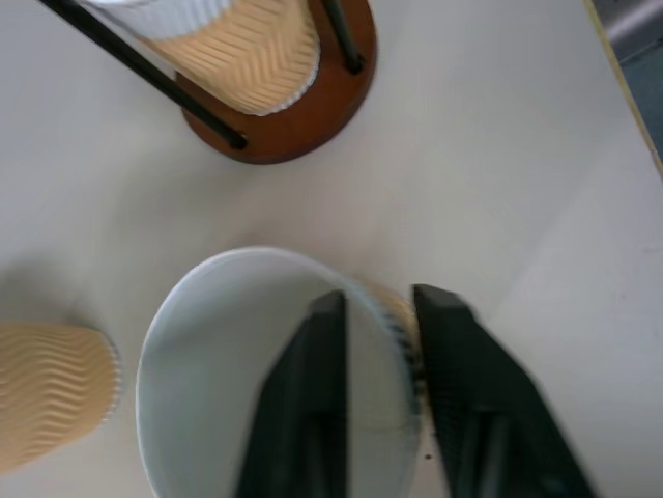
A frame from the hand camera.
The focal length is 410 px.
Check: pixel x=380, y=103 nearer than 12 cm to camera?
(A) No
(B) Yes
(A) No

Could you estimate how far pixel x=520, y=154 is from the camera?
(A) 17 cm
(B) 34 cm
(A) 17 cm

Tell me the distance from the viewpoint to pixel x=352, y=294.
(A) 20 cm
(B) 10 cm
(B) 10 cm

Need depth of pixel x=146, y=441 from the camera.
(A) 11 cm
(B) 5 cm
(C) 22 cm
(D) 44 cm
(A) 11 cm

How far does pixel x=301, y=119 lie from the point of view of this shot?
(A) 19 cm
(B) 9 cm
(A) 19 cm

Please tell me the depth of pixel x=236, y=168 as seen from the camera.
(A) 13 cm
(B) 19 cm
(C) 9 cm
(B) 19 cm

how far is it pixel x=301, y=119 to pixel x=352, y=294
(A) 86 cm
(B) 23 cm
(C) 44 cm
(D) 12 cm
(D) 12 cm

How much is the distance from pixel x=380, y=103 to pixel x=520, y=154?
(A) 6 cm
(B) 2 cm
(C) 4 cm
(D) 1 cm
(A) 6 cm

